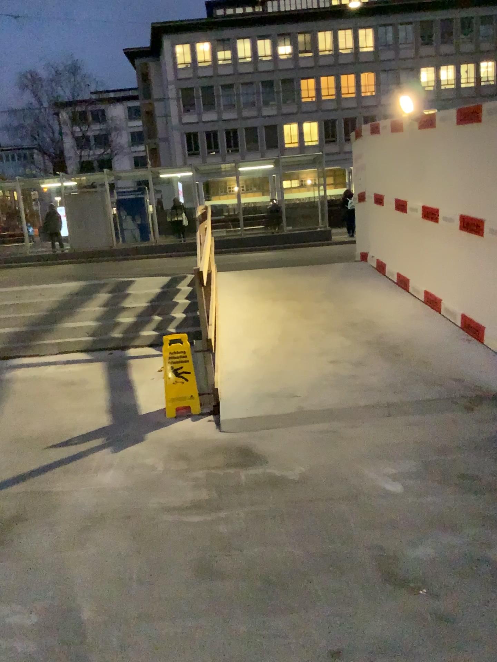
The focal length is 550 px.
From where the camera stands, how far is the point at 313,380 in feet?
15.0

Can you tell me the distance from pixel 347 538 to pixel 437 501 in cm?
56

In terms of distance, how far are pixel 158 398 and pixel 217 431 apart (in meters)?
1.08

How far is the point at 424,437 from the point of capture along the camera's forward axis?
3.48 meters

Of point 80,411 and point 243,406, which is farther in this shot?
point 80,411

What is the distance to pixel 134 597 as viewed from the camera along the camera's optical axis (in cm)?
222

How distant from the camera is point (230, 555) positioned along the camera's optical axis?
2432mm

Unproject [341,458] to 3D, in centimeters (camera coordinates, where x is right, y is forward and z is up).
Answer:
(57, 331, -81)

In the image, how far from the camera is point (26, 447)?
3.88m

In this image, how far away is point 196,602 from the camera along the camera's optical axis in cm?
216

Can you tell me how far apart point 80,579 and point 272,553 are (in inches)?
32.9

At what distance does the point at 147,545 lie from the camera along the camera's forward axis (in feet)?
8.38

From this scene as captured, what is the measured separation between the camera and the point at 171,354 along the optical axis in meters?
4.49

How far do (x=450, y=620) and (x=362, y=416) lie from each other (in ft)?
6.36

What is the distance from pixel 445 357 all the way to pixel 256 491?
8.50 ft

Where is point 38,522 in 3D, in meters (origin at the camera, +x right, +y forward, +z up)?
(-1.08, 2.85, -1.03)

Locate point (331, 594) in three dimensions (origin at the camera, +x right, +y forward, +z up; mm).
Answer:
(329, 2145, -1062)

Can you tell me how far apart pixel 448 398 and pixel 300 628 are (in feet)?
8.18

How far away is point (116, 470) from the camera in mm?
3365
